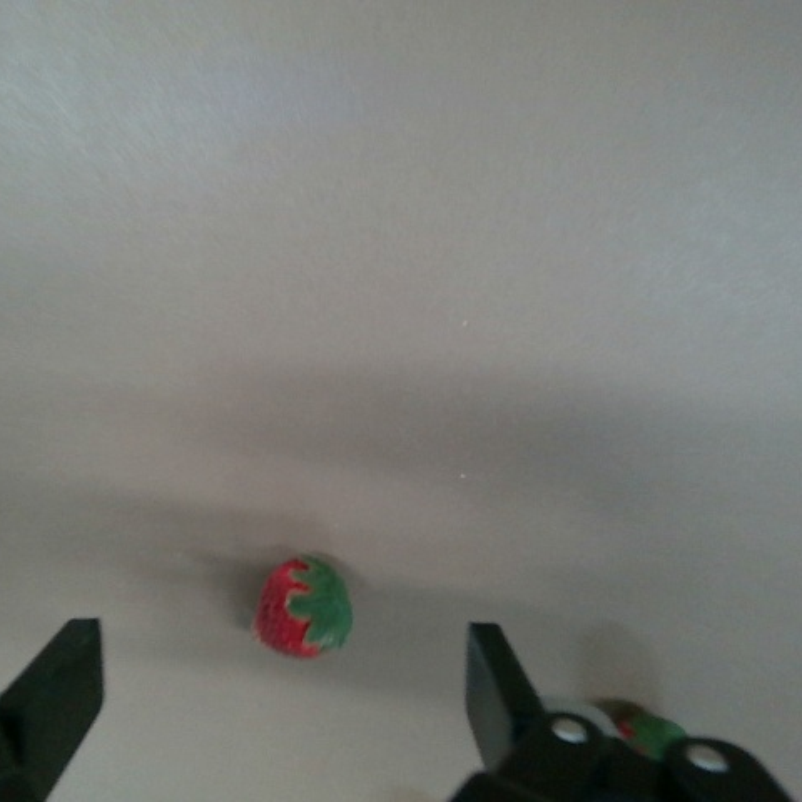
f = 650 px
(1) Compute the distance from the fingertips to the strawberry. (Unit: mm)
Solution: 31 mm.
